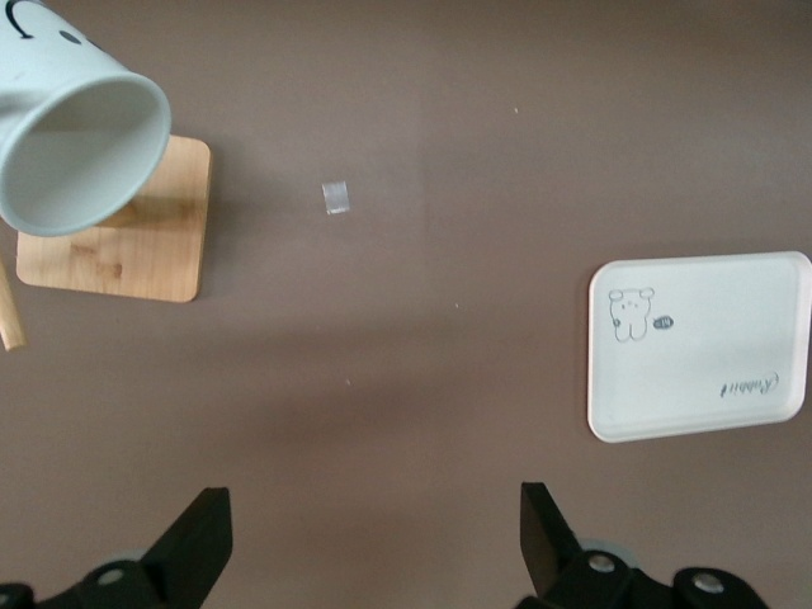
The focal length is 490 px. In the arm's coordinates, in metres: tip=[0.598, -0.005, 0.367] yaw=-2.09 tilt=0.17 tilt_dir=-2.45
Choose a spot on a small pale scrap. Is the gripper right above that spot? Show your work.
Small pale scrap: at (336, 197)
Going straight down, the gripper lands at: (345, 318)
Gap right in the picture ≈ -0.004 m
Gap up in the picture ≈ 0.128 m
Picture right, in the arm's axes = (cos(yaw), sin(yaw)) = (cos(-2.09), sin(-2.09)) = (-0.496, -0.868)
Picture up, in the arm's axes = (-sin(yaw), cos(yaw)) = (0.868, -0.496)
Move = gap right · picture right + gap up · picture up = -0.004 · (-0.496, -0.868) + 0.128 · (0.868, -0.496) = (0.113, -0.060) m
Target = tip + move = (0.598, -0.005) + (0.113, -0.060) = (0.711, -0.065) m
Length of the move = √(0.113² + (-0.060)²) = 0.128 m
Lined up (within 0.02 m)? 0.128 ≥ 0.02, so no
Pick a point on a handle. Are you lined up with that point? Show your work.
Handle: at (13, 333)
Going straight down, the gripper lands at: (345, 318)
Gap right in the picture ≈ -0.180 m
Gap up in the picture ≈ 0.040 m (measured parallel to the ground, though from here the point appears below the landing spot)
Picture right, in the arm's axes = (cos(yaw), sin(yaw)) = (cos(-2.09), sin(-2.09)) = (-0.496, -0.868)
Picture up, in the arm's axes = (-sin(yaw), cos(yaw)) = (0.868, -0.496)
Move = gap right · picture right + gap up · picture up = -0.180 · (-0.496, -0.868) + 0.040 · (0.868, -0.496) = (0.124, 0.136) m
Target = tip + move = (0.598, -0.005) + (0.124, 0.136) = (0.722, 0.131) m
Length of the move = √(0.124² + 0.136²) = 0.184 m
Lined up (within 0.02 m)? 0.184 ≥ 0.02, so no
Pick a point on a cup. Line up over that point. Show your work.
Cup: at (85, 123)
Going straight down, the gripper lands at: (345, 318)
Gap right in the picture ≈ -0.131 m
Gap up in the picture ≈ 0.145 m
Picture right, in the arm's axes = (cos(yaw), sin(yaw)) = (cos(-2.09), sin(-2.09)) = (-0.496, -0.868)
Picture up, in the arm's axes = (-sin(yaw), cos(yaw)) = (0.868, -0.496)
Move = gap right · picture right + gap up · picture up = -0.131 · (-0.496, -0.868) + 0.145 · (0.868, -0.496) = (0.191, 0.042) m
Target = tip + move = (0.598, -0.005) + (0.191, 0.042) = (0.789, 0.037) m
Length of the move = √(0.191² + 0.042²) = 0.196 m
Lined up to begin with (within 0.02 m)? 0.196 ≥ 0.02, so no
